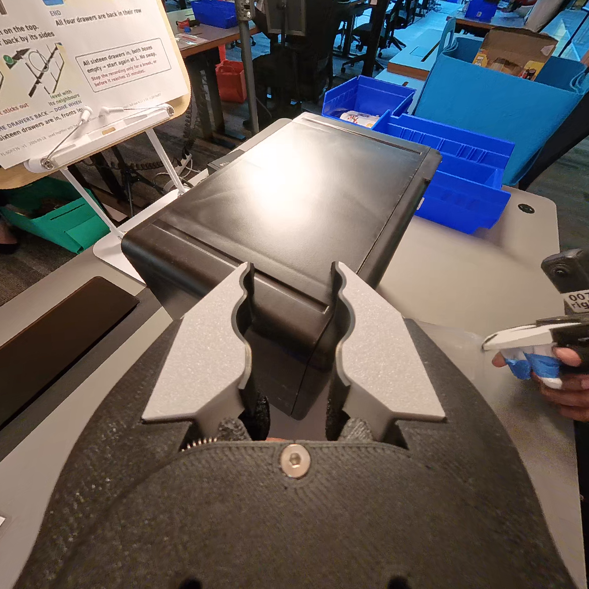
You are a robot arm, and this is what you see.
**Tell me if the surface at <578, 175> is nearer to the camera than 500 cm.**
yes

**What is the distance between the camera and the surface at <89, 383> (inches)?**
12.2 in

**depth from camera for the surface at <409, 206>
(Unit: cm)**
19.6 cm

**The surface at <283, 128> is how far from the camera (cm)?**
25.5 cm

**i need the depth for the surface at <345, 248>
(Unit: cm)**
16.5 cm

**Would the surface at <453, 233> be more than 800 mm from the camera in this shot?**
no

